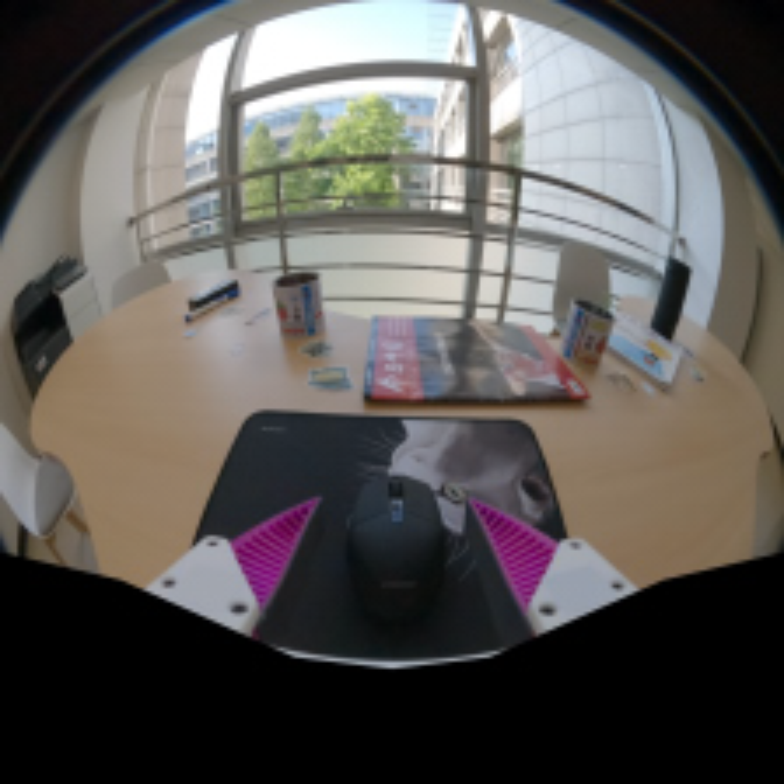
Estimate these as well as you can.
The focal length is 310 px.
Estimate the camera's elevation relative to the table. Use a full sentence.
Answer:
The camera is 21.2 centimeters above the table.
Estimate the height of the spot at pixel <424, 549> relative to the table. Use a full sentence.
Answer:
Relative to the table, the height of the spot at pixel <424, 549> is 4.5 centimeters.
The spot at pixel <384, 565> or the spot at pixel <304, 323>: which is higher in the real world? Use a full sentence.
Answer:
Of the spot at pixel <384, 565> and the spot at pixel <304, 323>, the spot at pixel <384, 565> is higher.
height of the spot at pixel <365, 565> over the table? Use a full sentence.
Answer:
Measured up from the table, the spot at pixel <365, 565> is at 4.2 centimeters.
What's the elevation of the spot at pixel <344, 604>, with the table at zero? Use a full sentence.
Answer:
The spot at pixel <344, 604> is 0.0 centimeters above the table.
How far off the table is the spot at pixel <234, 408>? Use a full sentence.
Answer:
Measured up from the table, the spot at pixel <234, 408> is at 0.0 centimeters.
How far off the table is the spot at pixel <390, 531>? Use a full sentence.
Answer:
Measured up from the table, the spot at pixel <390, 531> is at 4.6 centimeters.
